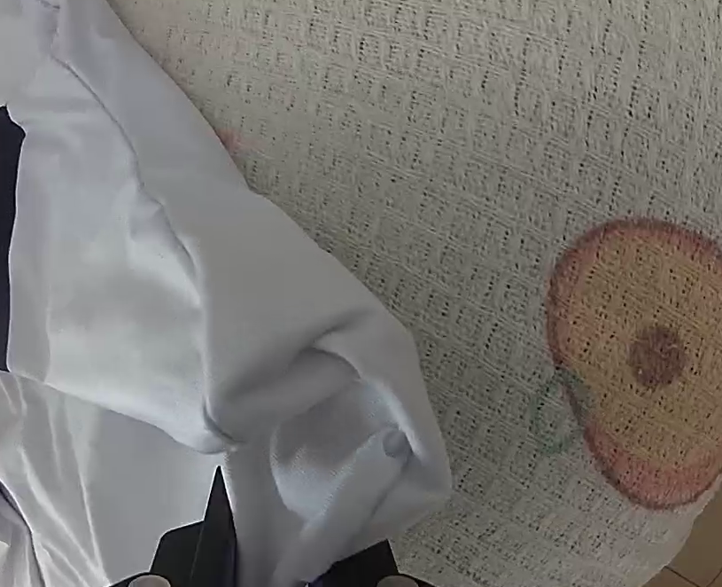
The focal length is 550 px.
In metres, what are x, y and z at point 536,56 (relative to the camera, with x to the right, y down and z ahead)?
(0.040, -0.052, 0.108)

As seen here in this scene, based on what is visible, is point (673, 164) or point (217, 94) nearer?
point (673, 164)

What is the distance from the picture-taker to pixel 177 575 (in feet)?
0.26

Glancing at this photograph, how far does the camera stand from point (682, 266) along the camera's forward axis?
0.10 meters

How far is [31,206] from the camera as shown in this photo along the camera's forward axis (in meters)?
0.16

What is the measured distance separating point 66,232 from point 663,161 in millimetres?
165

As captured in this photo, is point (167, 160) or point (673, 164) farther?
point (167, 160)

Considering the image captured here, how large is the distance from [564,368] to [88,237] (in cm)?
13.4

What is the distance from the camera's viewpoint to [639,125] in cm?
9.9

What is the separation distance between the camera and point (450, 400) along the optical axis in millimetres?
128

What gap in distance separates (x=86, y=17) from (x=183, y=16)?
36 mm

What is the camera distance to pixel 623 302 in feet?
0.35

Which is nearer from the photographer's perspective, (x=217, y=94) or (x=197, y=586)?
(x=197, y=586)

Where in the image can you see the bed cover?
(457, 35)

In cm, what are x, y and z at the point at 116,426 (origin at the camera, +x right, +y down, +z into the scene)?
(-7.5, 4.1, 15.2)

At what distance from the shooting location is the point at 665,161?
0.322ft

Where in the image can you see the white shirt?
[68,275]

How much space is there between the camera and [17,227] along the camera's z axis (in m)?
0.17

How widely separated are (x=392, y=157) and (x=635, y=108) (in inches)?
2.34
